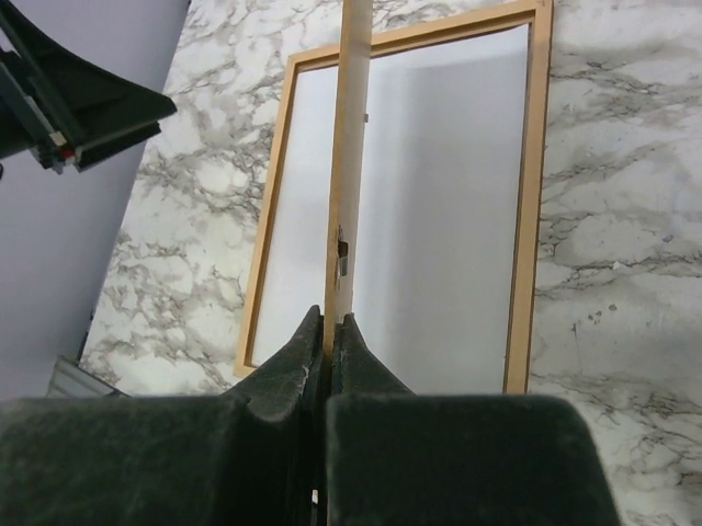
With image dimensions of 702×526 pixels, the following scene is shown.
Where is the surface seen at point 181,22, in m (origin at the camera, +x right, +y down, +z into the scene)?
(-0.332, -0.469, 0.816)

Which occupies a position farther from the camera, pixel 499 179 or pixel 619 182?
pixel 499 179

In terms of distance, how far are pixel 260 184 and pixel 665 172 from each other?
18.16 inches

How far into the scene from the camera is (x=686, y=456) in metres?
0.326

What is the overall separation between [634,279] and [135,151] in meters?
0.794

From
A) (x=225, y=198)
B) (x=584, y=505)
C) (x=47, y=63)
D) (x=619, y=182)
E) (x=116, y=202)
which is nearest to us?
(x=584, y=505)

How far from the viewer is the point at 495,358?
40.5cm

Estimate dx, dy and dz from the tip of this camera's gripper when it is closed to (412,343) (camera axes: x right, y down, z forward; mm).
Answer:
(67, 61, 298)

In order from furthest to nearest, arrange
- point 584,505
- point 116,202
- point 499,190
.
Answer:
point 116,202 > point 499,190 > point 584,505

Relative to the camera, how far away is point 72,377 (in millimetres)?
717

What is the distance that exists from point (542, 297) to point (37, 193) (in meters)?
0.739

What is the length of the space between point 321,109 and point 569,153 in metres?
0.313

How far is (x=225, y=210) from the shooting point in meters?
0.618

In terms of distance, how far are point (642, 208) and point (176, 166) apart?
0.639m

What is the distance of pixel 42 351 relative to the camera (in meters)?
0.721

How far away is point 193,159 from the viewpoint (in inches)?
26.62

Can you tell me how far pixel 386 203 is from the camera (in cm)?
49.4

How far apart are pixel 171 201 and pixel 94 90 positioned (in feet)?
1.285

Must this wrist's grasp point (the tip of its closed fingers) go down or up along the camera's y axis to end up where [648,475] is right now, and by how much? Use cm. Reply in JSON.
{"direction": "down", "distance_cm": 14.6}

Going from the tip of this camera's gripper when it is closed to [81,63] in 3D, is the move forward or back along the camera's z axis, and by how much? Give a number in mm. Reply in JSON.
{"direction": "forward", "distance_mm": 151}

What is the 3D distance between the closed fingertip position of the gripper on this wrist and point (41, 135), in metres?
0.271

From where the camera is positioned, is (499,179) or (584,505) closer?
(584,505)

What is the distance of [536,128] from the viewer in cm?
41.1

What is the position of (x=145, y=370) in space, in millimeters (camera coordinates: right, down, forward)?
(-311, 156, 635)

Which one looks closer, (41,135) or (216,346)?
(41,135)

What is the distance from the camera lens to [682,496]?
1.059ft

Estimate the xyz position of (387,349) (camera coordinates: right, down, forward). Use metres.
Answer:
(0.036, 0.088, 0.459)
